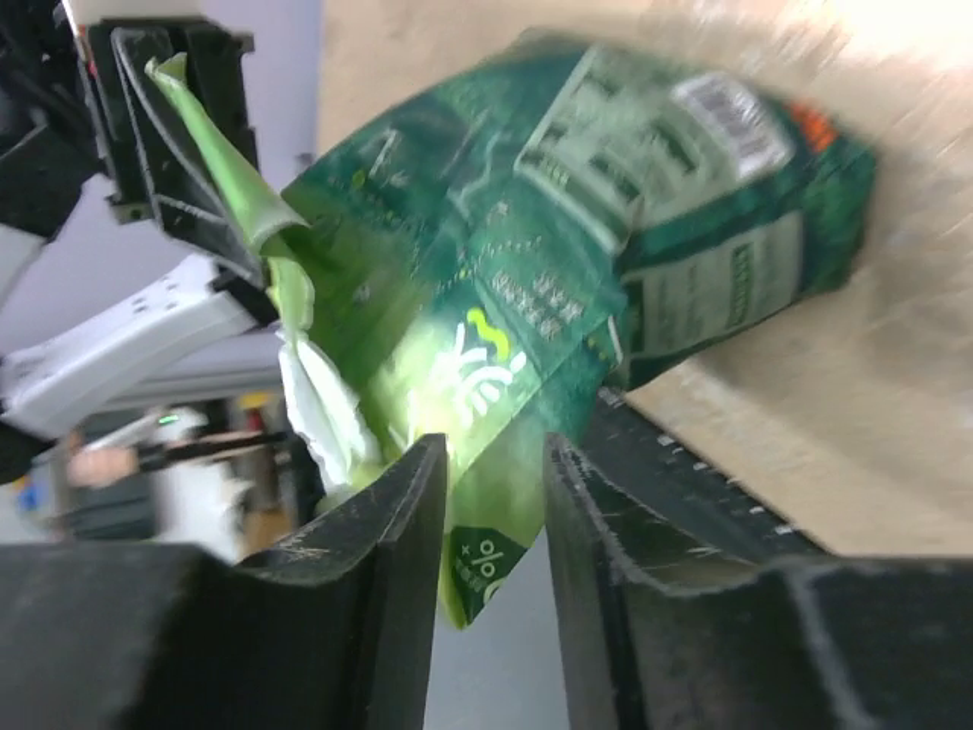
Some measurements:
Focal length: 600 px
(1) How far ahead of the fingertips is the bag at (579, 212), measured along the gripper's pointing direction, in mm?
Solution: 69 mm.
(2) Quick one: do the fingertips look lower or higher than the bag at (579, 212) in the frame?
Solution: Lower.
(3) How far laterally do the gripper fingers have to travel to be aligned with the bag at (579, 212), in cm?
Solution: Right by 2.6 cm.
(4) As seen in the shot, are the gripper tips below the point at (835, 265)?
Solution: Yes.
